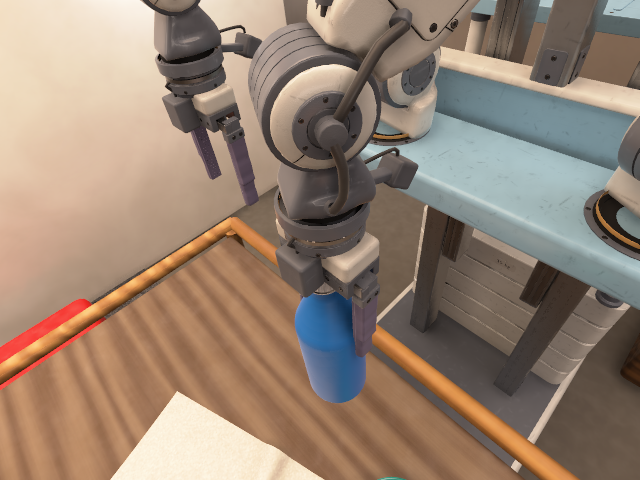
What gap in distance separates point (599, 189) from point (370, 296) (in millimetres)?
371

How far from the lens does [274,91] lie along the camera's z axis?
7.11 inches

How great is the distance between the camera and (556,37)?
0.468 meters

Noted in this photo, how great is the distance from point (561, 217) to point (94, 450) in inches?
30.82

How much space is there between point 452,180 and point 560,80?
18.9cm

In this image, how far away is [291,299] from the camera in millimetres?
795

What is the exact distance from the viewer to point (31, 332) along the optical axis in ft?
4.379

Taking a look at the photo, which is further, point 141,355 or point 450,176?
point 141,355

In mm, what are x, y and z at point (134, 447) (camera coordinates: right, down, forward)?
(-308, 345, 618)

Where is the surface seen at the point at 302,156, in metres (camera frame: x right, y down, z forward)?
(-0.010, -0.045, 0.202)

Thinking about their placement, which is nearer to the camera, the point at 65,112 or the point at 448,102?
the point at 448,102

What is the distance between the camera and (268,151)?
204.2cm

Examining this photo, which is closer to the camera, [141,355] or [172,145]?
[141,355]

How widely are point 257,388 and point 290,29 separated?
60.9 cm

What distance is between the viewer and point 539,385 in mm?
1087

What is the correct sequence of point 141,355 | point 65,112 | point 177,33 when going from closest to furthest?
point 177,33 < point 141,355 < point 65,112

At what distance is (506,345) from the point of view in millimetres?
1130

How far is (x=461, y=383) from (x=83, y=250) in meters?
1.549

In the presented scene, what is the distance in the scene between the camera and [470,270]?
1060mm

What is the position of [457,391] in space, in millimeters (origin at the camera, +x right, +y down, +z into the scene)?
(228, 251, 616)

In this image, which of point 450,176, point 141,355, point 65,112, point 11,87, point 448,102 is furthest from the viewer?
point 65,112

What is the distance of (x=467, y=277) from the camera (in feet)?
3.569

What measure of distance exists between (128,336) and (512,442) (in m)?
0.723
